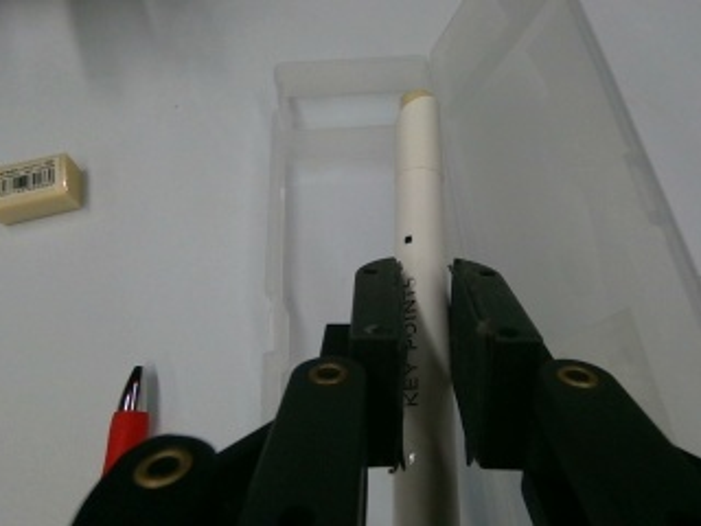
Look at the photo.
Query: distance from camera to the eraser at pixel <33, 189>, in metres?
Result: About 0.204 m
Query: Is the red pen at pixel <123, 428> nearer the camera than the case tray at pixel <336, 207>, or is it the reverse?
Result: The red pen
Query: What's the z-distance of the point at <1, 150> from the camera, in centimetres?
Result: About 23.3 cm
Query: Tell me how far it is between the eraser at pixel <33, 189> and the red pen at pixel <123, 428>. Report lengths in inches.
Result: About 4.4 in
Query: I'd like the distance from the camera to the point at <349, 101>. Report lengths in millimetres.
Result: About 237 mm
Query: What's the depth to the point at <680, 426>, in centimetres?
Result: About 9.3 cm
